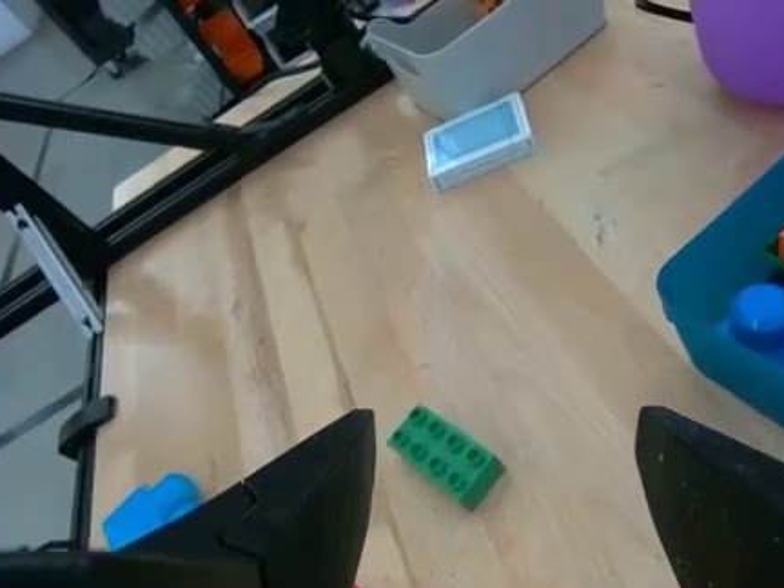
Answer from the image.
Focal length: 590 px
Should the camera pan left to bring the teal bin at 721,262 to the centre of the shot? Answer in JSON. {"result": "no"}
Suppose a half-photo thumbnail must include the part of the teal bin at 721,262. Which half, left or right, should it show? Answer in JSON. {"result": "right"}
